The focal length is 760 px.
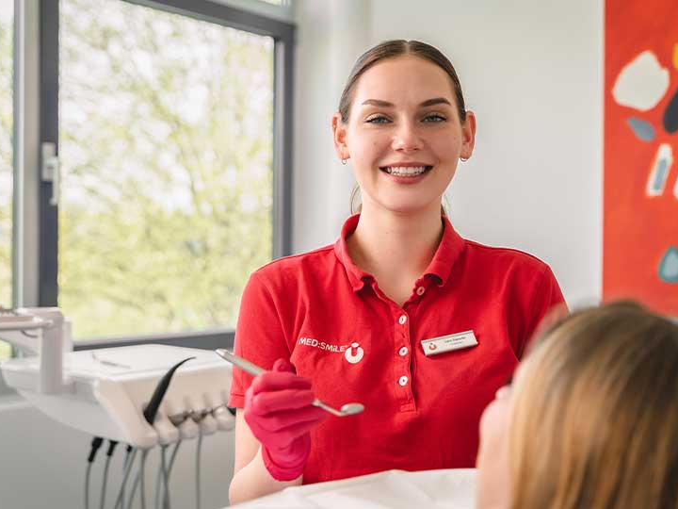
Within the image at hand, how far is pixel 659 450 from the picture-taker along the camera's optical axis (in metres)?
0.53

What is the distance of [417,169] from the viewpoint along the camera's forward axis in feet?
4.28

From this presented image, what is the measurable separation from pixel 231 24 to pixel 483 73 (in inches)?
38.0

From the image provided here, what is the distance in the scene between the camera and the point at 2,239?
2159 mm

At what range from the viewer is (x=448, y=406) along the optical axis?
1.19m

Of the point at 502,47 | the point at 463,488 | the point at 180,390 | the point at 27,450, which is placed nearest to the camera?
the point at 463,488

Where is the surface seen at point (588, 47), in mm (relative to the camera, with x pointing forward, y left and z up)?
(2318, -753, 625)

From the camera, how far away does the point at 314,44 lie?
304 cm

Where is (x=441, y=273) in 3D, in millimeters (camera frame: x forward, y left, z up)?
(1269, -170, -32)

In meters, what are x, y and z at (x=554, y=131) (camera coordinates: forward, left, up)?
(2.40, -0.67, 0.38)

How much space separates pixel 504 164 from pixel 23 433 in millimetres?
1663

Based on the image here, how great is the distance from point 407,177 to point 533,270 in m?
0.27

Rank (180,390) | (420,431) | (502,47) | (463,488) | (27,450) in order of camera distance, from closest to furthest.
1. (463,488)
2. (420,431)
3. (180,390)
4. (27,450)
5. (502,47)

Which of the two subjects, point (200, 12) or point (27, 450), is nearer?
point (27, 450)

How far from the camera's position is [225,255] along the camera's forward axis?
285 cm

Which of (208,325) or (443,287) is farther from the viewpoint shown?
(208,325)

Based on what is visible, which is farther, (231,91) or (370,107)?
(231,91)

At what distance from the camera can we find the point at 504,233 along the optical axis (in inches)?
99.9

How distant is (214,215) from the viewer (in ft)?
9.22

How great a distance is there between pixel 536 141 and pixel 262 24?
117cm

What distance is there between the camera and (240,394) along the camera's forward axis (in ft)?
4.10

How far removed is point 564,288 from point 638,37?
0.76 meters

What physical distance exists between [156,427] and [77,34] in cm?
142
